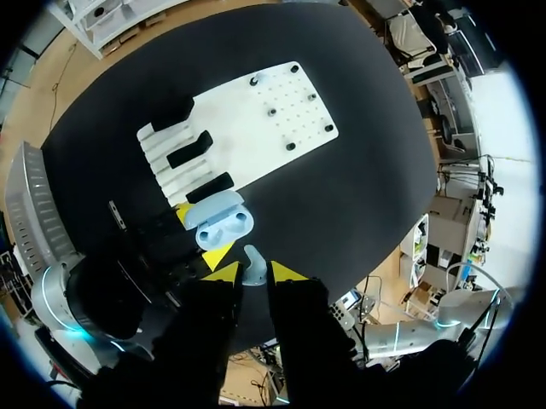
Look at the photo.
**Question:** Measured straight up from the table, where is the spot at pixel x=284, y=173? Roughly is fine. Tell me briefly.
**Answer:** Measured up from the table, the spot at pixel x=284, y=173 is at 0 cm.

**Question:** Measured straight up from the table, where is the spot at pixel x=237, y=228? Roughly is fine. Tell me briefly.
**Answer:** Measured up from the table, the spot at pixel x=237, y=228 is at 13 cm.

